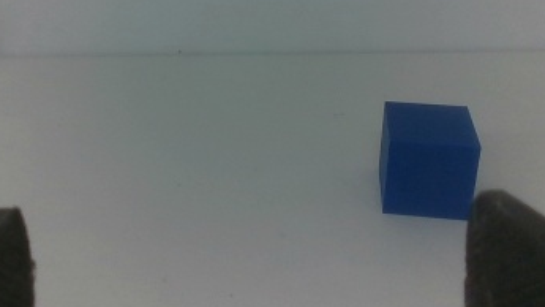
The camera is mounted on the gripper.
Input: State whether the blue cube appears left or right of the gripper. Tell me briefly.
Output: Right, as far as I can tell.
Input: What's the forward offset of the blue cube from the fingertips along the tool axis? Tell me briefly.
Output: Estimated 26.3 cm.
